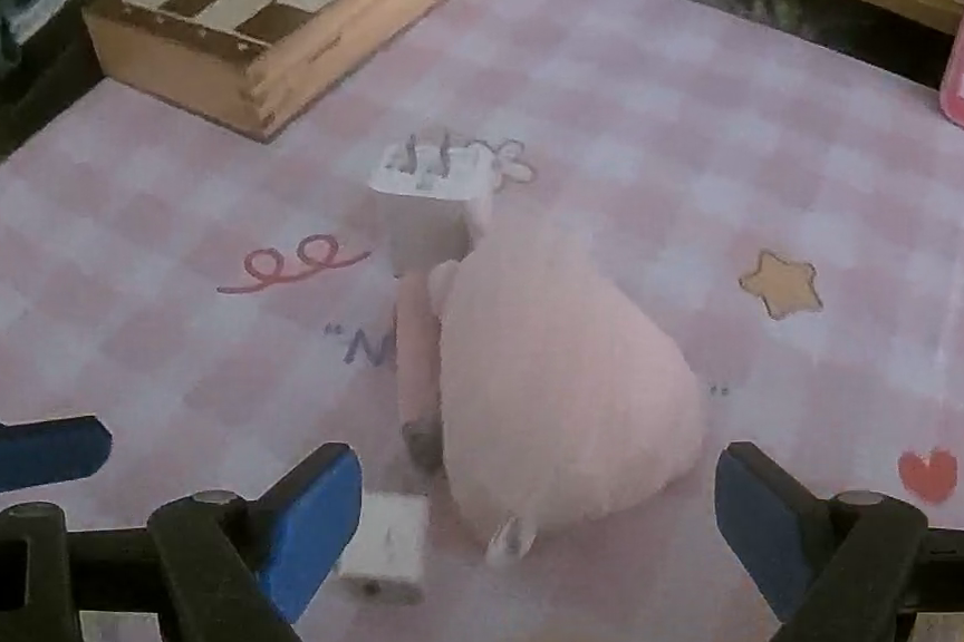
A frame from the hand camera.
[request] Can you tell whether the pink plush at (570, 401) is broader than 10 cm? Return a boolean.
[reply] false
[request] Where along the depth axis is the pink plush at (570, 401), counting from the camera? Give it in centimetres. Leave out the unit.
[reply] 22.9
